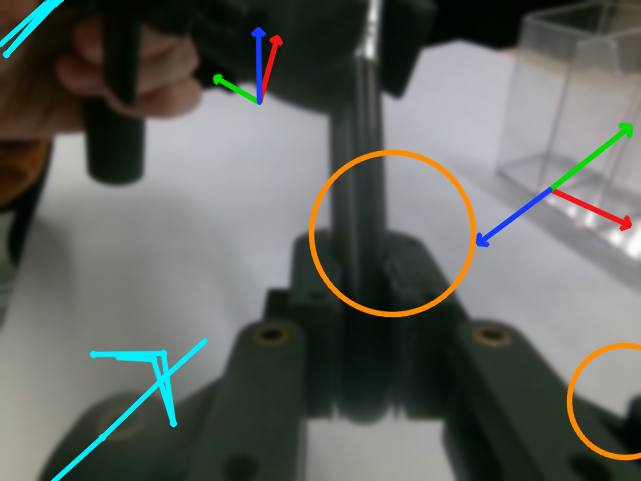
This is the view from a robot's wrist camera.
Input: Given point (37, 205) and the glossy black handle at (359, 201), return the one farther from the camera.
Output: point (37, 205)
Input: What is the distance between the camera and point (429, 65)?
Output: 50.1 centimetres
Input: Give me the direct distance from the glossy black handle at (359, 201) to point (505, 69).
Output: 46.9 centimetres
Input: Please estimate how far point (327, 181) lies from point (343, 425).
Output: 18.5 centimetres
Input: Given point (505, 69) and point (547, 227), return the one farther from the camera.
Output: point (505, 69)
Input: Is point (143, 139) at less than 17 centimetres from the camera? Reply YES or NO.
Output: NO
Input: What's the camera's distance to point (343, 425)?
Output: 17.0 centimetres
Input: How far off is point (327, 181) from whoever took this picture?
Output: 31.5 centimetres
